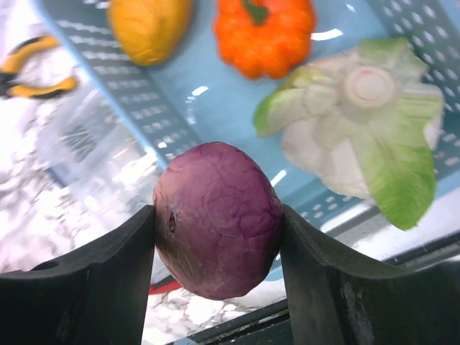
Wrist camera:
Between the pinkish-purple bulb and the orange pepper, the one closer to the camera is the pinkish-purple bulb.
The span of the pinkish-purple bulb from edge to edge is 2.2 inches.
